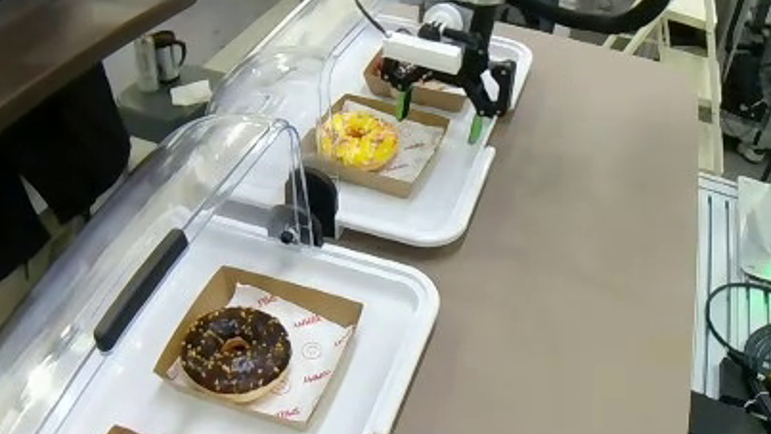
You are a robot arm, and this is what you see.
Q1. How wide is the yellow sprinkled donut at (354, 140), so I know how far to open the claw?
A1. 8.9 centimeters, roughly.

Q2. What distance is the yellow sprinkled donut at (354, 140) from the camera at?
A2. That's 75.8 centimeters.

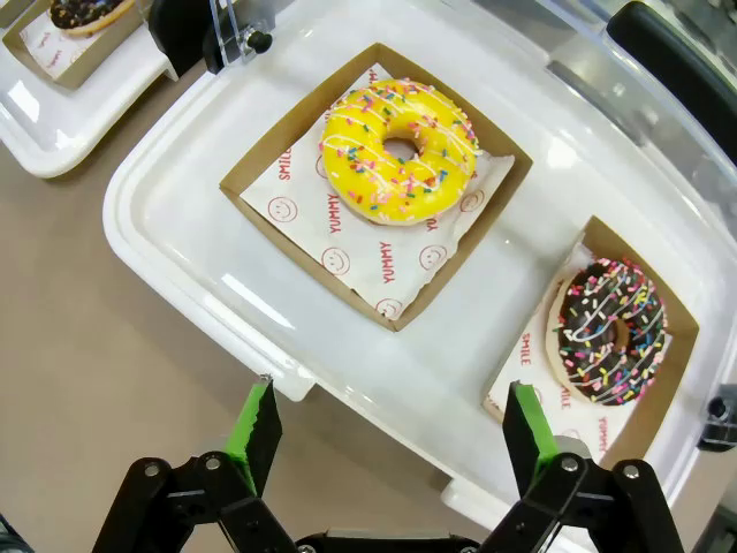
Q3. What distance is the yellow donut at (393, 190) from the camera at?
A3. That's 22.7 centimeters.

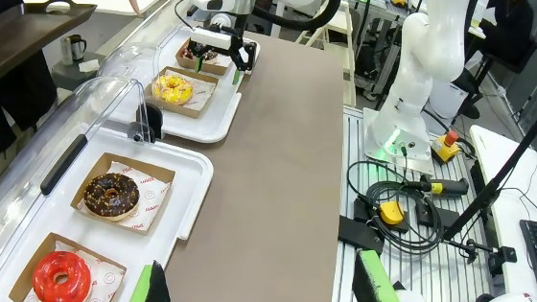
Q4. What distance is the yellow sprinkled donut at (171, 89) from the camera at?
A4. That's 75.7 centimeters.

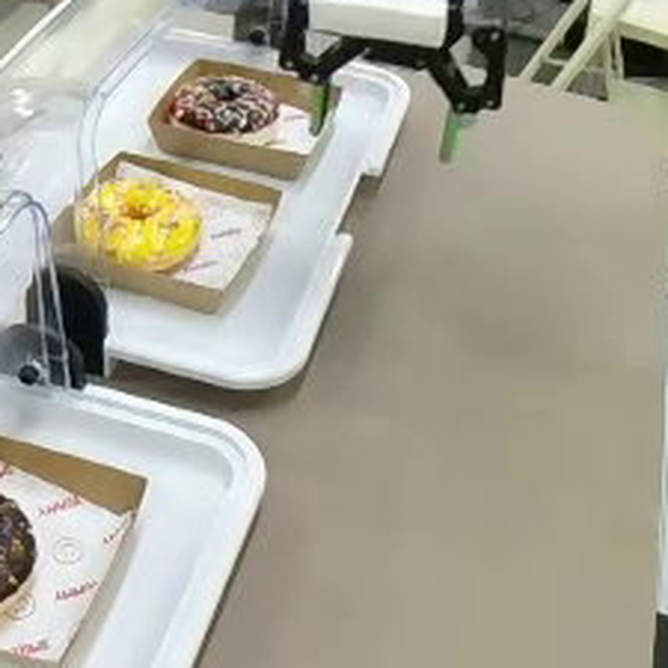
Q5. What distance is the yellow sprinkled donut at (135, 224) from the camera at?
A5. That's 75.7 centimeters.

